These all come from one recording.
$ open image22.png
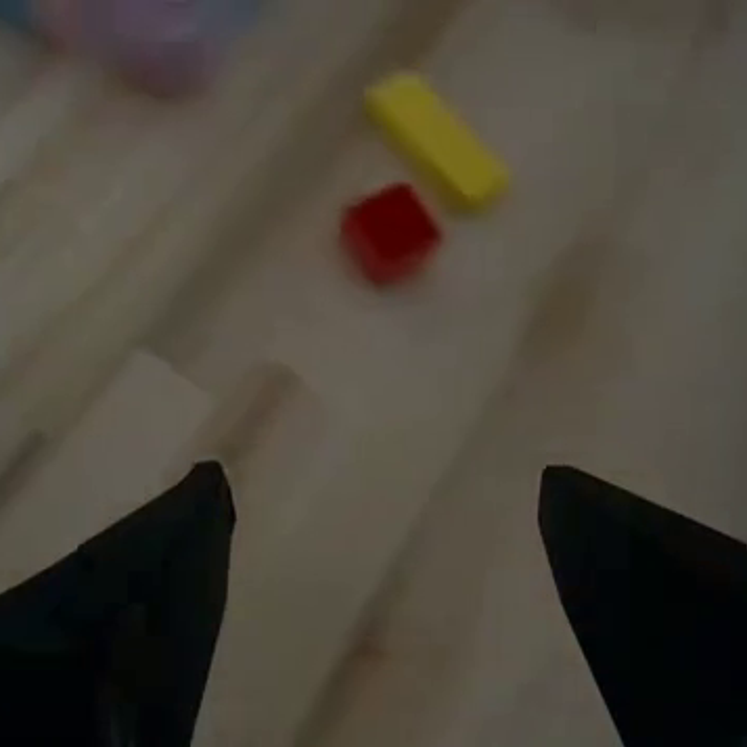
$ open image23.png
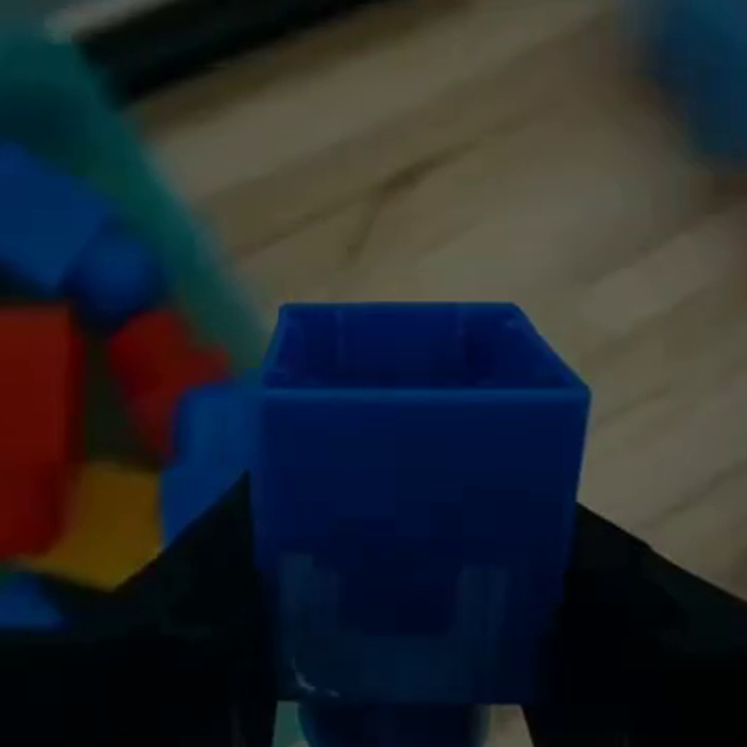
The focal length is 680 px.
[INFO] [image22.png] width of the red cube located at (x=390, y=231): 3.7 centimeters
